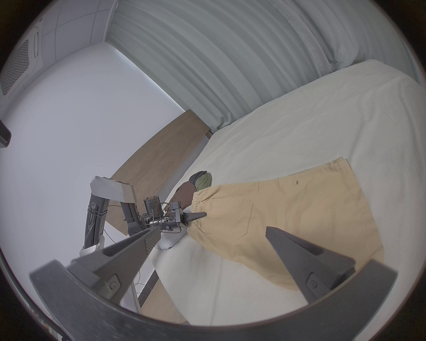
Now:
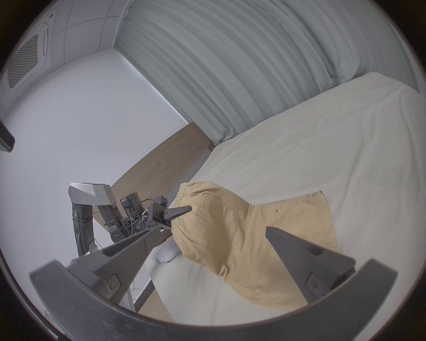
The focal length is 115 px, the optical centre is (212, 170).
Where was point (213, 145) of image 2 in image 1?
[211, 132]
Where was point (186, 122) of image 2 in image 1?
[183, 110]
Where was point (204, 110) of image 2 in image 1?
[201, 96]
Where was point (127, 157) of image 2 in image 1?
[124, 147]
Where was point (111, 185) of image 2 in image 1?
[110, 177]
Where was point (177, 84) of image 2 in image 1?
[171, 72]
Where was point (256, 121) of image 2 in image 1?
[254, 106]
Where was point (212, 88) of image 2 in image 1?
[208, 73]
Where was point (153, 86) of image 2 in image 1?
[148, 75]
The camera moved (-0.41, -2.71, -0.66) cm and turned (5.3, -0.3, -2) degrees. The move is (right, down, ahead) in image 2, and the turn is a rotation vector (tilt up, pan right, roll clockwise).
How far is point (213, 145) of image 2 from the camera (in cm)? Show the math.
In image 1: (211, 132)
Lens distortion: small
With the camera's turn undone = (211, 132) rotated by (-5.3, 0.3, 2) degrees = (213, 143)
Disparity in y = 143 − 145 = -2 px, too small to triangulate
Depth by eye ≈ 153.9 cm
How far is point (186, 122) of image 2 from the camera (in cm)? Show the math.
In image 1: (183, 110)
Lens distortion: too large to triangulate
Depth by eye ≈ 148.6 cm
